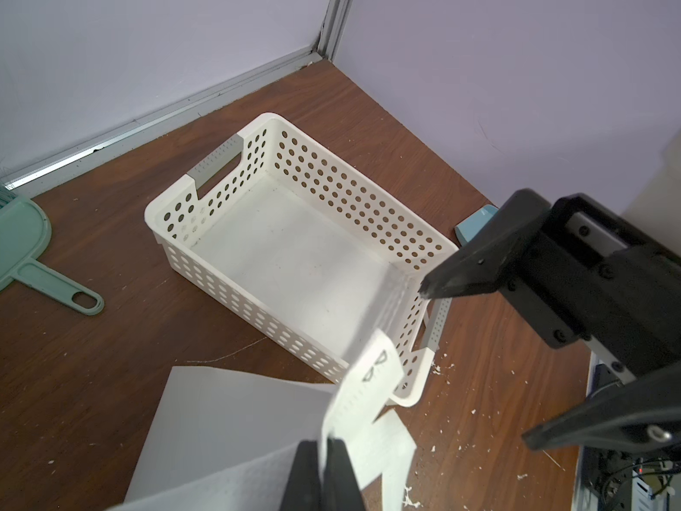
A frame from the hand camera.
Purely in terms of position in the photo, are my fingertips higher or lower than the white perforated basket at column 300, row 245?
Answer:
lower
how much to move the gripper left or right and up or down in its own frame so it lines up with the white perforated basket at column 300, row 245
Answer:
3 cm to the left; 5 cm down
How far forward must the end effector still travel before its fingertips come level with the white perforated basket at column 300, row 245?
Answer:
about 31 cm
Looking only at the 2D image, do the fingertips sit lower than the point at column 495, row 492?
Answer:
no
